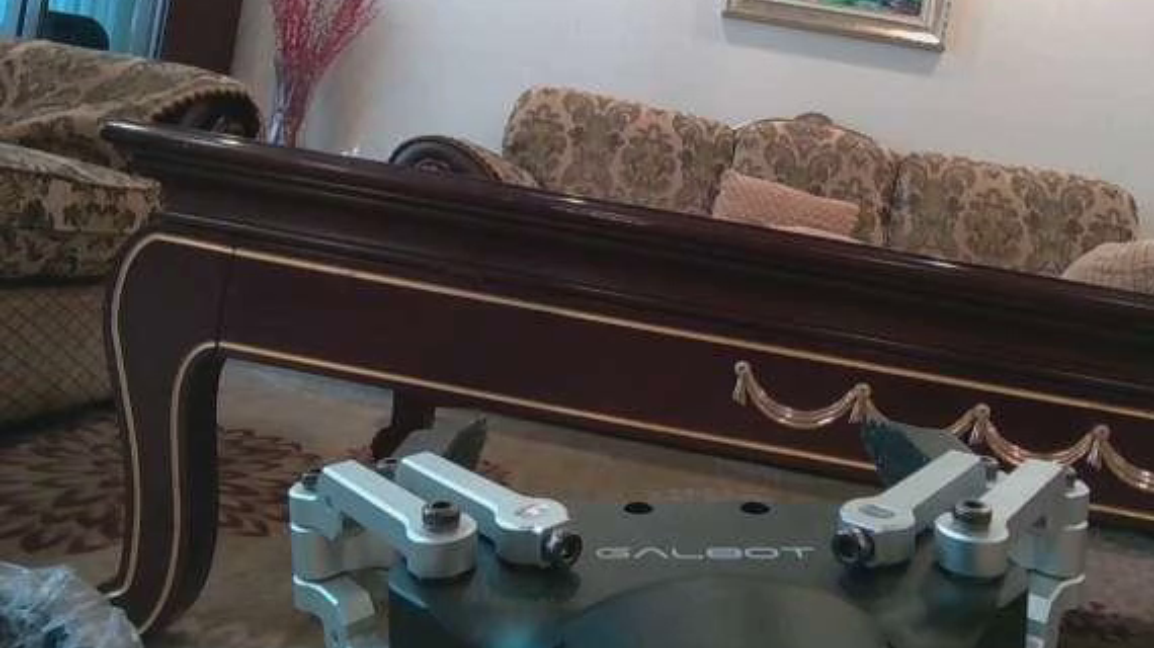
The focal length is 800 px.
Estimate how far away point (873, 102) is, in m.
2.866
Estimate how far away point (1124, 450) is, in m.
0.721
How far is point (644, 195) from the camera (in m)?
2.543
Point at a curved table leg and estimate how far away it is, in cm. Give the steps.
Pixel: (169, 286)
Edges: (151, 631), (170, 238)
Size in the image = sqrt((170 - 151)^2 + (631 - 238)^2) = 393 px
True size: about 38.7 cm
Depth = focal length * true size / size in the image = 800 * 38.7 / 393 = 78.8 cm
